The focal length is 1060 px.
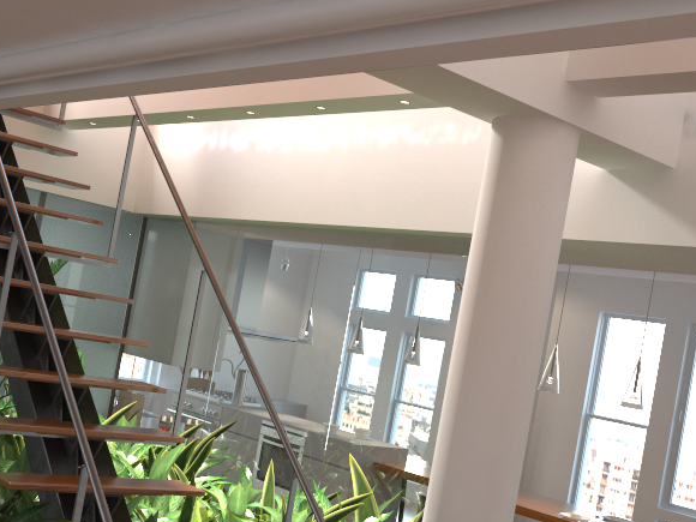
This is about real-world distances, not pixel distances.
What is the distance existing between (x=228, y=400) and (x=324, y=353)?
0.92 meters

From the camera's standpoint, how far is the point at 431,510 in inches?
149

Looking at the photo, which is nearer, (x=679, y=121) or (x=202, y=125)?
(x=679, y=121)

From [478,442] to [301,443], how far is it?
92.2 inches

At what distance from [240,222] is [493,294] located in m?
3.21

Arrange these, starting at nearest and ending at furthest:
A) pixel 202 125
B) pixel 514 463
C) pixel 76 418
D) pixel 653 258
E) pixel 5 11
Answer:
pixel 5 11 → pixel 76 418 → pixel 514 463 → pixel 653 258 → pixel 202 125

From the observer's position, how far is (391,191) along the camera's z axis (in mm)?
5496

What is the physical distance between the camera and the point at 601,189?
14.7ft

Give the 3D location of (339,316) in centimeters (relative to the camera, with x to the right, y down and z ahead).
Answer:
(-5, 31, 587)

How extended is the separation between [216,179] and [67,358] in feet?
8.51

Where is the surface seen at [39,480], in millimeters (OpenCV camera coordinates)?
(-1059, 754, 3655)

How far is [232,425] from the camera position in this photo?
6145 mm

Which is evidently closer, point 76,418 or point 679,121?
point 76,418

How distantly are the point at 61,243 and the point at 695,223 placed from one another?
4551mm

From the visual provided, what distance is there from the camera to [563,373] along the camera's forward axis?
10.3 metres

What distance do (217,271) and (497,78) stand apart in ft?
11.9

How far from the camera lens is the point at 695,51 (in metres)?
3.37

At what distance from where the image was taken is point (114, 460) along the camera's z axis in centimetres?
518

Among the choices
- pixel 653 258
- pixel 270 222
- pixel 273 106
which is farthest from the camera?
pixel 270 222

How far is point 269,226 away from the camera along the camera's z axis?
21.3ft

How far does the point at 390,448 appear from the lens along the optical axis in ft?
17.6

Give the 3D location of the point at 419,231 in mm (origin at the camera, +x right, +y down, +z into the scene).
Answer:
(358, -149, 5330)

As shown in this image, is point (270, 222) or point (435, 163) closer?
point (435, 163)
